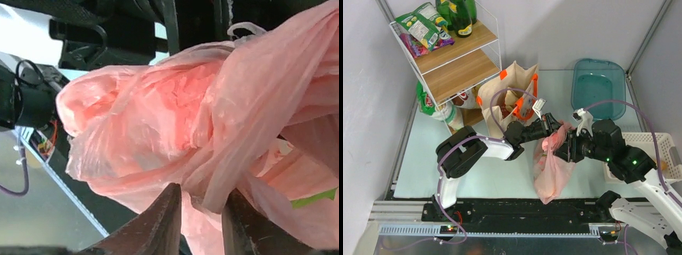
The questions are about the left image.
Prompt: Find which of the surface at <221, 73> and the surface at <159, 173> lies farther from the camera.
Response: The surface at <159, 173> lies farther out.

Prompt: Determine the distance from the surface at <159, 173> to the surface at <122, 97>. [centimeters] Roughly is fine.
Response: That's roughly 3 cm.

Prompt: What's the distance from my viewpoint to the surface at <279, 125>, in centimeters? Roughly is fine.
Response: The depth is 9 cm.

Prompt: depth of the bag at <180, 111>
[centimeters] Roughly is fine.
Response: The bag at <180, 111> sits about 11 cm away.

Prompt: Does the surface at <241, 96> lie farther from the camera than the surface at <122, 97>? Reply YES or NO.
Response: NO

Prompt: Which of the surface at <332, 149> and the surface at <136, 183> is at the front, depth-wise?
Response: The surface at <332, 149> is closer to the camera.

